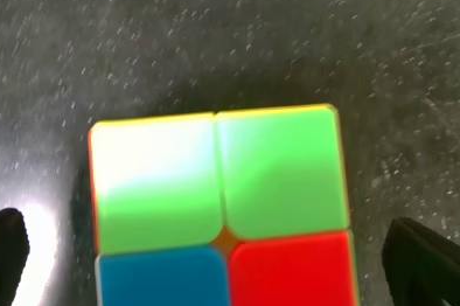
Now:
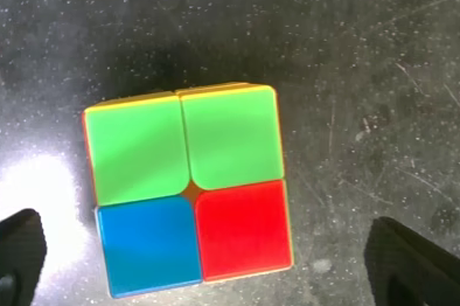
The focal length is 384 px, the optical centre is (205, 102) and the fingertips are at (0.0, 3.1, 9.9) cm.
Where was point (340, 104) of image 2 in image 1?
[353, 140]
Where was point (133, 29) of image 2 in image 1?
[117, 30]
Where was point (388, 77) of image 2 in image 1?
[413, 113]
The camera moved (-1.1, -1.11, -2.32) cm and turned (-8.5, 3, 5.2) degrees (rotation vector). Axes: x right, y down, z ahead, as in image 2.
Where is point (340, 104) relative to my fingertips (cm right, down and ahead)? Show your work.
Same point in image 1: (353, 140)
Lens distortion: small
With the camera's turn undone = (353, 140) rotated by (8.5, -3, -5.2) degrees = (330, 70)
Disparity in y = 70 - 104 = -34 px
Pixels from centre = 70 - 102 = -32 px
Depth = (focal length * move down - pixels from centre * move ahead) / disparity = (384 * (-1.11) - (-32) * (-2.32)) / (-34) = (-426.24 - 74.24) / (-34) = -500.48 / (-34) = 14.7 cm
Right of the camera = (x - centre x) * depth / focal length = (340 - 205) * 14.7 / 384 = 5.2 cm
Down from the camera = (y - centre y) * depth / focal length = (104 - 102) * 14.7 / 384 = 0.1 cm
From the fingertips = (right, down, depth) - fingertips = (5.2, 0.1, 14.7) - (0.0, 3.1, 9.9) = (5.2, -3.0, 4.8) cm
Would closing now pinch that exact spot? no
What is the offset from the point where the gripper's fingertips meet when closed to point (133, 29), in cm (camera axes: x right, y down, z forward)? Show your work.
Same point in image 1: (117, 30)
Lens distortion: small
With the camera's turn undone = (117, 30) rotated by (8.5, -3, -5.2) degrees = (82, -23)
Disparity in y = -23 - 29 = -52 px
Pixels from centre = -23 - 102 = -125 px
Depth = (focal length * move down - pixels from centre * move ahead) / disparity = (384 * (-1.11) - (-125) * (-2.32)) / (-52) = (-426.24 - 290) / (-52) = -716.24 / (-52) = 13.8 cm
Right of the camera = (x - centre x) * depth / focal length = (133 - 205) * 13.8 / 384 = -2.6 cm
Down from the camera = (y - centre y) * depth / focal length = (29 - 102) * 13.8 / 384 = -2.6 cm
From the fingertips = (right, down, depth) - fingertips = (-2.6, -2.6, 13.8) - (0.0, 3.1, 9.9) = (-2.6, -5.7, 3.9) cm
Would closing now pinch that exact spot? no
